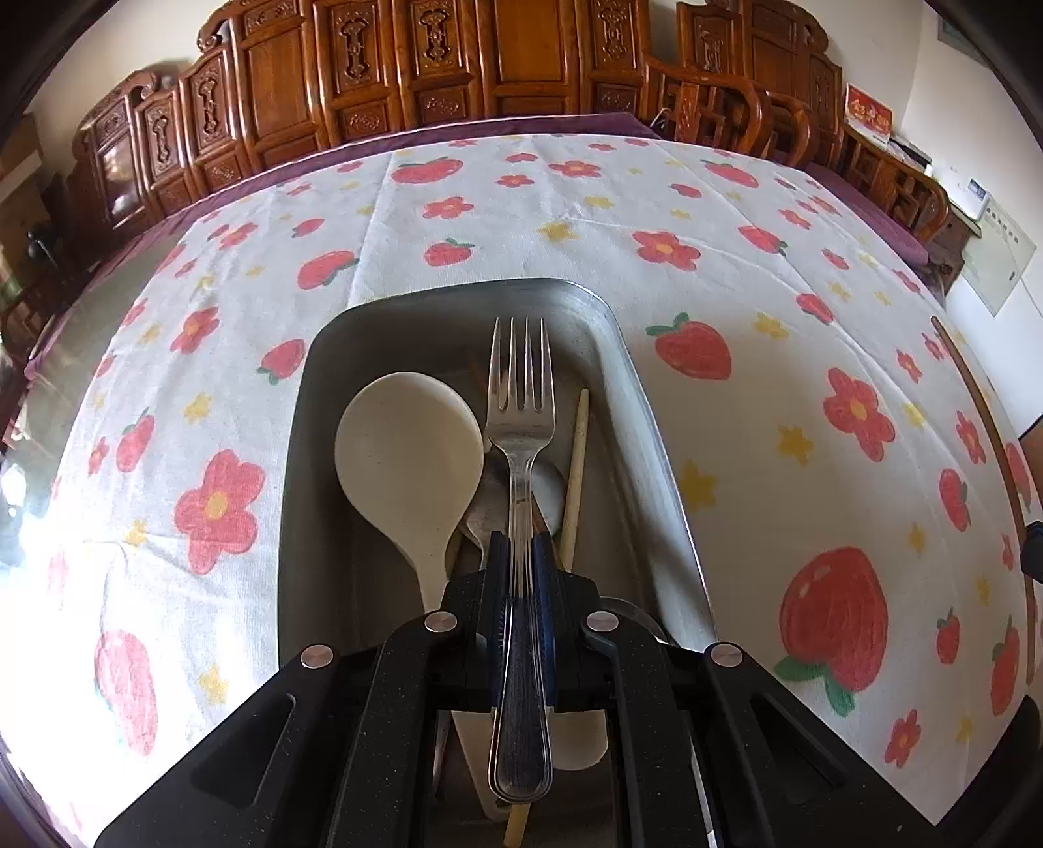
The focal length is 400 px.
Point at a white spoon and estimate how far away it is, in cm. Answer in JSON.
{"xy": [407, 445], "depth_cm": 14.3}
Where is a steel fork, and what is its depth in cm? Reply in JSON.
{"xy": [519, 428], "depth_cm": 14.8}
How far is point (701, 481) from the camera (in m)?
0.17
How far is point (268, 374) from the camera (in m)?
0.21
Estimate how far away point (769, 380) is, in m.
0.20
